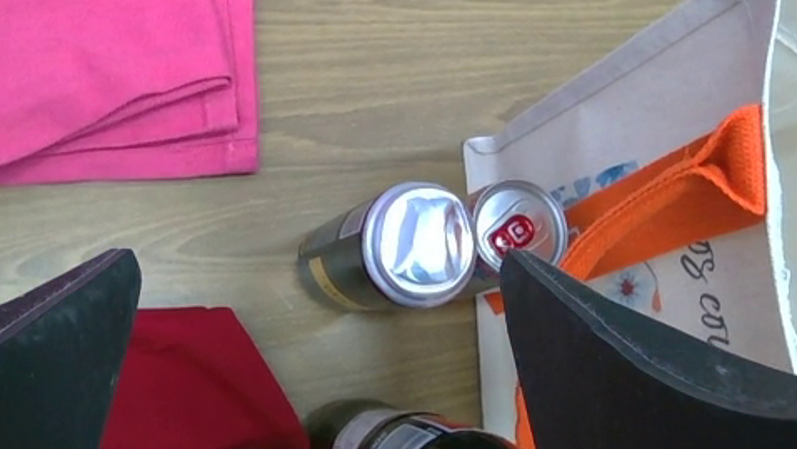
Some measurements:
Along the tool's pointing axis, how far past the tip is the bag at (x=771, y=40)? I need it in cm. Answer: Roughly 9.9 cm
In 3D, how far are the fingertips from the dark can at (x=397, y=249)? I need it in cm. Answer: Roughly 13.7 cm
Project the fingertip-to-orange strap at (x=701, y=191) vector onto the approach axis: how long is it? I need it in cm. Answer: Roughly 6.8 cm
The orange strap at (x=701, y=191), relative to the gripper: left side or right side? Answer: Right
